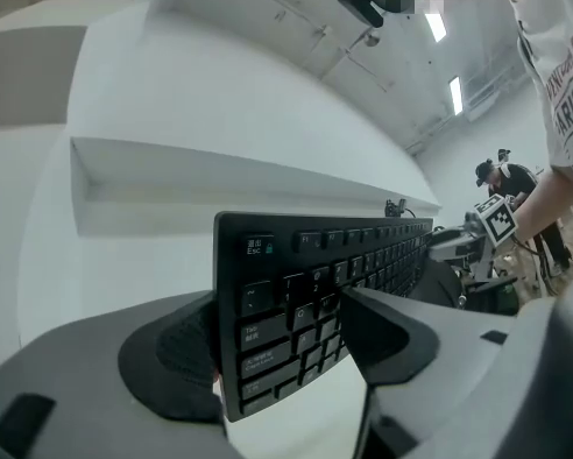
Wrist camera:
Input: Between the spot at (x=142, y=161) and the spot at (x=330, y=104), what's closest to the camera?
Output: the spot at (x=142, y=161)
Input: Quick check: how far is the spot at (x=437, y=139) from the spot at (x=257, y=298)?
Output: 550.1 centimeters
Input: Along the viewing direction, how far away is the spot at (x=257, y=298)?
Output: 7.9 centimeters
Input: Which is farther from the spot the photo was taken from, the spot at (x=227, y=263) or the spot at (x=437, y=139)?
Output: the spot at (x=437, y=139)
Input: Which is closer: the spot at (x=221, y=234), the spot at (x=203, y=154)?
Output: the spot at (x=221, y=234)
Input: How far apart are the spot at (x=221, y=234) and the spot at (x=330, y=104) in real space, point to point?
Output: 157.9 centimeters
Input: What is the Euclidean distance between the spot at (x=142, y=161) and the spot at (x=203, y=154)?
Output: 14.7 centimeters
